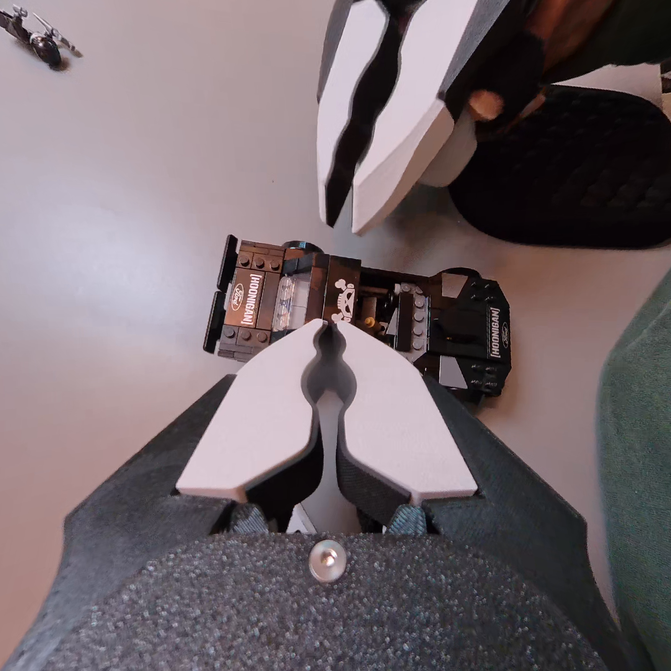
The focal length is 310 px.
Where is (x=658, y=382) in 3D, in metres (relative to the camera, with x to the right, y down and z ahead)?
(0.172, 0.025, 0.166)

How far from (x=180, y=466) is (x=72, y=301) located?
6.55 inches

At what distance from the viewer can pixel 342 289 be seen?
0.507 ft

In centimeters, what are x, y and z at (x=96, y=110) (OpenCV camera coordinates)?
(-16.0, -15.0, 21.1)

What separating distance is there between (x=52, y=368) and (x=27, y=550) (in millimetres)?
87

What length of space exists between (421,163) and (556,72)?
13.6 centimetres

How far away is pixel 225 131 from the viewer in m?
0.219

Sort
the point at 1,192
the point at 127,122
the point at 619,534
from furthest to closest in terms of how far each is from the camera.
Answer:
the point at 127,122, the point at 1,192, the point at 619,534

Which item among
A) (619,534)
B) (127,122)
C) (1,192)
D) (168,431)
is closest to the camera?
(168,431)

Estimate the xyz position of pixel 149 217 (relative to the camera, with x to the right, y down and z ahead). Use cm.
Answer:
(-11.6, -7.4, 19.5)

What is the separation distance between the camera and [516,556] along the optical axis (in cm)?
5.2

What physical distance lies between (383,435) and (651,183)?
28.7 cm

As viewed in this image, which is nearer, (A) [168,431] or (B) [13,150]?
(A) [168,431]

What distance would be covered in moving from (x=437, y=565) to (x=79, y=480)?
181 mm

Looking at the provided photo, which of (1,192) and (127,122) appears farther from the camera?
(127,122)

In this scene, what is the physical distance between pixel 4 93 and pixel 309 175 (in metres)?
0.205

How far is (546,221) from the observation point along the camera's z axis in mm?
209

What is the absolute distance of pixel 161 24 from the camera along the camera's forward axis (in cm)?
23.8

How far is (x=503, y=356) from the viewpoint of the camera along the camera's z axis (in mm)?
163

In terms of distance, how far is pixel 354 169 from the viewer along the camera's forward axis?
15.3cm

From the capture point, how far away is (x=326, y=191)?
0.148 m

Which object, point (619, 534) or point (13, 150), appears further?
point (13, 150)

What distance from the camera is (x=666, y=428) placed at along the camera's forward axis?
154mm
